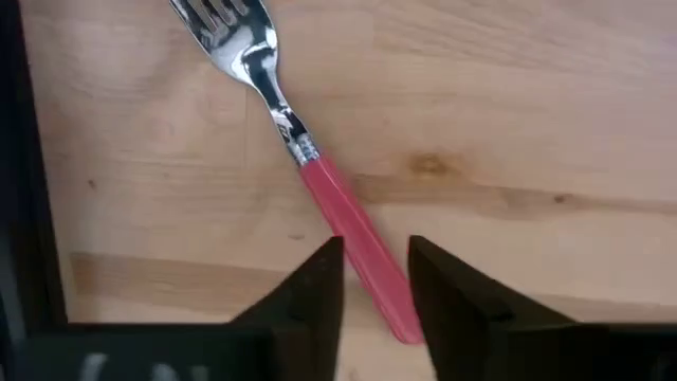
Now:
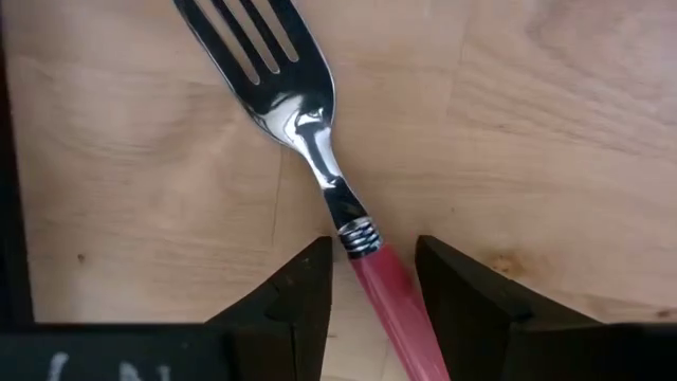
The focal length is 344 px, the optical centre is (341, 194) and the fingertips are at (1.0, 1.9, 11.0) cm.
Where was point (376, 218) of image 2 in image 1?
[315, 134]
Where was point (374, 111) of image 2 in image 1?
[310, 45]
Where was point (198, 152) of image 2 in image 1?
[181, 88]
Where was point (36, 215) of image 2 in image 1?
[52, 149]
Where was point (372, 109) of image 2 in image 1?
[308, 43]
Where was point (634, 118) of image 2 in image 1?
[515, 38]
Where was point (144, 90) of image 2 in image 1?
[133, 38]
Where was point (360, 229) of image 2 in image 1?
[303, 143]
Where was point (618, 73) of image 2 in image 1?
[499, 3]
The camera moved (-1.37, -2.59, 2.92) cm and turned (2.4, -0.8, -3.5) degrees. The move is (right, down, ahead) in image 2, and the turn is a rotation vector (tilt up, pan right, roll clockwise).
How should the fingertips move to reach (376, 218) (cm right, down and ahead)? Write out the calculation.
Match in image 1: (315, 134)
Lens distortion: small
Without the rotation = (315, 134) rotated by (-2.4, 0.8, 3.5) degrees = (323, 147)
Disparity in y = 147 - 218 = -71 px
Pixels from centre = 147 - 194 = -47 px
Depth = (focal length * move down - pixels from centre * move ahead) / disparity = (344 * (-2.59) - (-47) * 2.92) / (-71) = (-890.96 - (-137.24)) / (-71) = -753.72 / (-71) = 10.6 cm
Right of the camera = (x - centre x) * depth / focal length = (376 - 341) * 10.6 / 344 = 1.1 cm
Down from the camera = (y - centre y) * depth / focal length = (218 - 194) * 10.6 / 344 = 0.7 cm
From the fingertips = (right, down, depth) - fingertips = (1.1, 0.7, 10.6) - (1.0, 1.9, 11.0) = (0.1, -1.2, -0.4) cm
Between the fingers? maybe
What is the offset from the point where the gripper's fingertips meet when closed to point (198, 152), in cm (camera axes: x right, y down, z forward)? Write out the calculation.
Match in image 1: (181, 88)
Lens distortion: small
Without the rotation = (181, 88) rotated by (-2.4, 0.8, 3.5) degrees = (195, 95)
Disparity in y = 95 - 152 = -57 px
Pixels from centre = 95 - 194 = -99 px
Depth = (focal length * move down - pixels from centre * move ahead) / disparity = (344 * (-2.59) - (-99) * 2.92) / (-57) = (-890.96 - (-289.08)) / (-57) = -601.88 / (-57) = 10.6 cm
Right of the camera = (x - centre x) * depth / focal length = (198 - 341) * 10.6 / 344 = -4.4 cm
Down from the camera = (y - centre y) * depth / focal length = (152 - 194) * 10.6 / 344 = -1.3 cm
From the fingertips = (right, down, depth) - fingertips = (-4.4, -1.3, 10.6) - (1.0, 1.9, 11.0) = (-5.4, -3.2, -0.4) cm
Between the fingers? no
